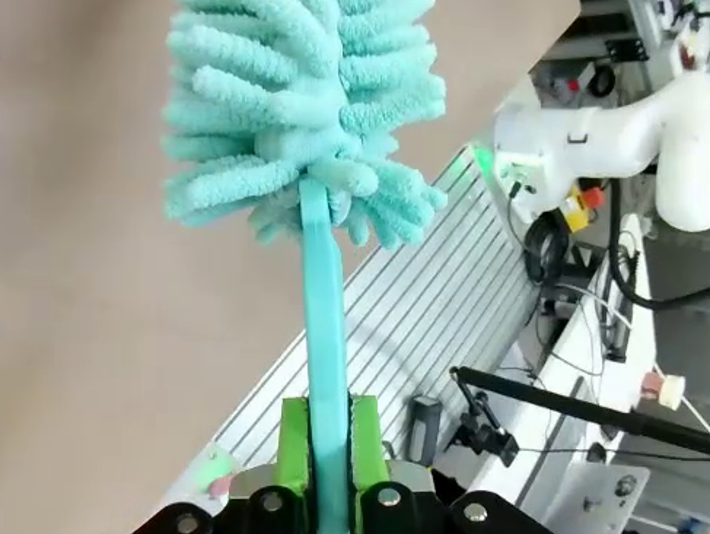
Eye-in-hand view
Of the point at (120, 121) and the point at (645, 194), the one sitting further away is the point at (645, 194).
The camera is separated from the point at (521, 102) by 892 mm.
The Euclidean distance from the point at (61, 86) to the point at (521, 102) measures 780 mm.
